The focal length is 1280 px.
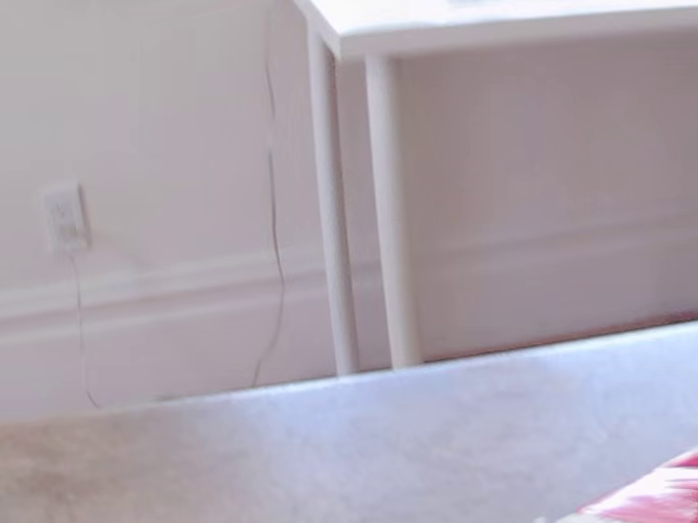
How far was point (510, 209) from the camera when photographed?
213.8 centimetres

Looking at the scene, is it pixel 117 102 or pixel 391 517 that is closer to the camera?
pixel 391 517

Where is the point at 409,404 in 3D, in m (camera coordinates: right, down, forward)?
(0.027, 0.066, 0.586)

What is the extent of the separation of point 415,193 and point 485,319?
0.894ft

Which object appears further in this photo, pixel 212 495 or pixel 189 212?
pixel 189 212

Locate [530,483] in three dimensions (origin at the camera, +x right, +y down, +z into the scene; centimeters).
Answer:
(7.3, 9.2, 51.5)

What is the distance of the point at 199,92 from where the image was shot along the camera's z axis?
1991 millimetres

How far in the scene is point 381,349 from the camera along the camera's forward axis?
2.17 metres

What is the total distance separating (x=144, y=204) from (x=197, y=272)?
0.496 ft

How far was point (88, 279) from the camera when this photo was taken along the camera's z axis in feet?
6.84

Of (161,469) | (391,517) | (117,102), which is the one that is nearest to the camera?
(391,517)

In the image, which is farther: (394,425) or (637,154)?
(637,154)

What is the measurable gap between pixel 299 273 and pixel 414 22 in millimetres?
817

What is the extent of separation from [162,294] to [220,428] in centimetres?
156.5

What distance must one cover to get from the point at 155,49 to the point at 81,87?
0.451 ft

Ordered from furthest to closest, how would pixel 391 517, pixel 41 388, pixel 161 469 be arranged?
pixel 41 388 > pixel 161 469 > pixel 391 517

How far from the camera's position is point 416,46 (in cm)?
138.3

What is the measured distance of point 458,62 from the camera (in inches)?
79.75

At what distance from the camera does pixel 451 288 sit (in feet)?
7.16

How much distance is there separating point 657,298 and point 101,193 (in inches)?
39.79

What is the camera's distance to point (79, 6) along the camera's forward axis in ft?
6.25

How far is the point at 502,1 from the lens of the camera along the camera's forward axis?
57.75 inches

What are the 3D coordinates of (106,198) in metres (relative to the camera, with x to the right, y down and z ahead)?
(-0.408, -0.099, 2.035)
